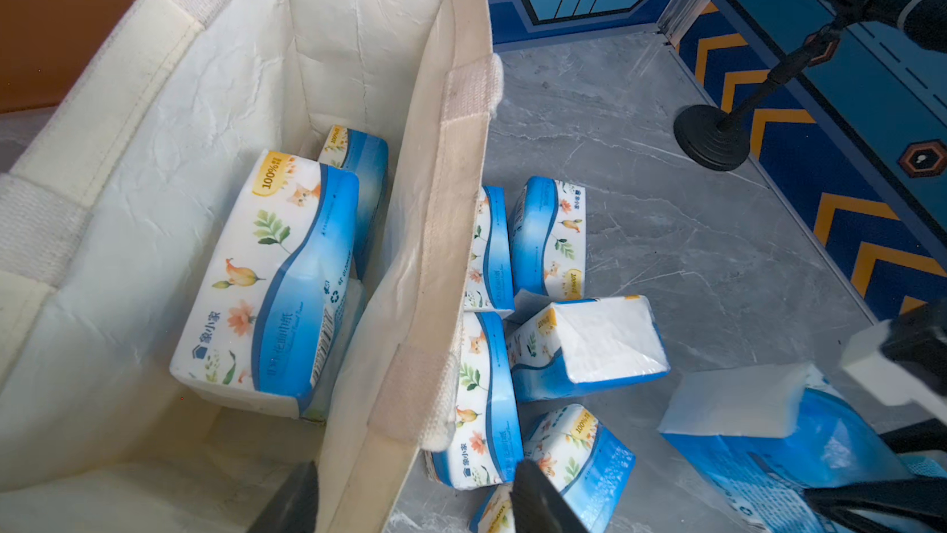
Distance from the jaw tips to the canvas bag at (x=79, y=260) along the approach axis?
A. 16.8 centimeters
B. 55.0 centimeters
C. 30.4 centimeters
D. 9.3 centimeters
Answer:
D
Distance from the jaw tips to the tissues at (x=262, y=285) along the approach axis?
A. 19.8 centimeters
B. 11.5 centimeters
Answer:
B
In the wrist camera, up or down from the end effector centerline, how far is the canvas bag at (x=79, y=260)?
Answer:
Up by 1.2 centimeters.
